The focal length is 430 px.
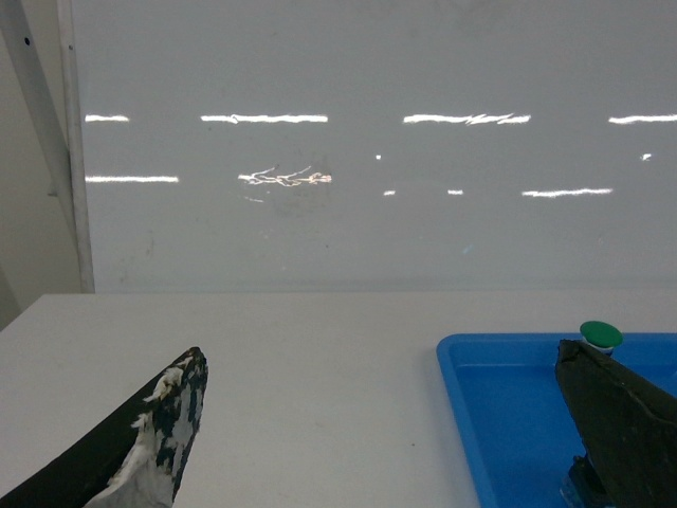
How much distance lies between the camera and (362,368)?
19.28 inches

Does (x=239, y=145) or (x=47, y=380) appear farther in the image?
(x=239, y=145)

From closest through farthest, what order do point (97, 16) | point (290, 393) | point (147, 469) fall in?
point (147, 469) < point (290, 393) < point (97, 16)

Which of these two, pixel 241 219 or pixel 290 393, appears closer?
pixel 290 393

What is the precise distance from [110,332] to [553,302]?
0.61 m

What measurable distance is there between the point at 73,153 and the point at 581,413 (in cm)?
70.7

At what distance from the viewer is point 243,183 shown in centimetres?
62.0

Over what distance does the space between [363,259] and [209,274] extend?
234mm

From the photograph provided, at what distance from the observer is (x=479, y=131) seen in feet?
2.02

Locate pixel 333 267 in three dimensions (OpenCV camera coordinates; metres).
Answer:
(-0.023, 0.002, 0.654)

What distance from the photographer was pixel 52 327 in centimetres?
56.7

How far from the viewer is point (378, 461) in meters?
0.39

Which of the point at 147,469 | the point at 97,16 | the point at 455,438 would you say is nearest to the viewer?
the point at 147,469

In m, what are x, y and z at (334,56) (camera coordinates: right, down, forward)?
(-0.019, -0.287, 0.583)

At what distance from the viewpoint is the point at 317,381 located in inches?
18.67

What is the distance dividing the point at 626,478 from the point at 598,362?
0.02 meters

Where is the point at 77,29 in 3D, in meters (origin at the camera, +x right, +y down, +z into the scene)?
(-0.360, -0.316, 0.565)

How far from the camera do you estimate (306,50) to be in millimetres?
580

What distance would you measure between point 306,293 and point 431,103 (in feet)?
1.07

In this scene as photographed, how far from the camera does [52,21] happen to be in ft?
1.92

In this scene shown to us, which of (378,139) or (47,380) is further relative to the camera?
(378,139)

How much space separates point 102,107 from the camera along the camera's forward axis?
59.0 centimetres

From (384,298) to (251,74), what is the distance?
0.36 meters
